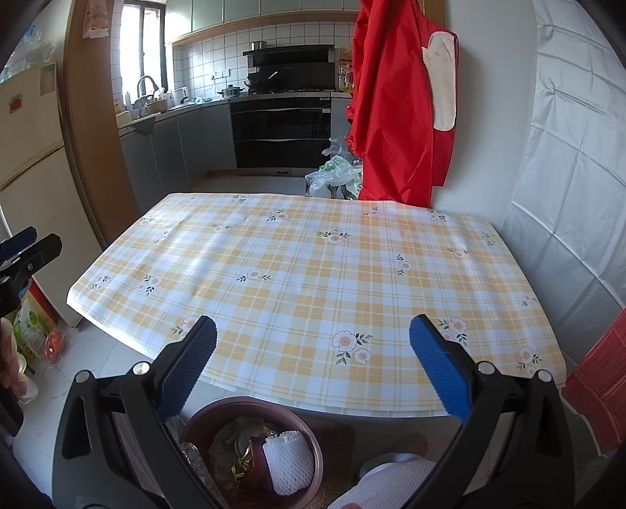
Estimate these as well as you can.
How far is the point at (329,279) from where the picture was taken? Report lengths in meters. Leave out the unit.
0.475

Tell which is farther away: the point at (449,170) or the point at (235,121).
point at (235,121)

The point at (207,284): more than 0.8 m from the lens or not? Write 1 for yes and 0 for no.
0

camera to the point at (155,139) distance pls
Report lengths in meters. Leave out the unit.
1.341

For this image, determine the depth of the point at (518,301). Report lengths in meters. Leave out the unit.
0.395

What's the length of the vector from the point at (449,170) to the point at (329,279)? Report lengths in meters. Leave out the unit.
0.502

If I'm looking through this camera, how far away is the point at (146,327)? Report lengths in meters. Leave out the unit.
0.367

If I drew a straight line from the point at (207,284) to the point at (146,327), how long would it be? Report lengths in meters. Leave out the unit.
0.161

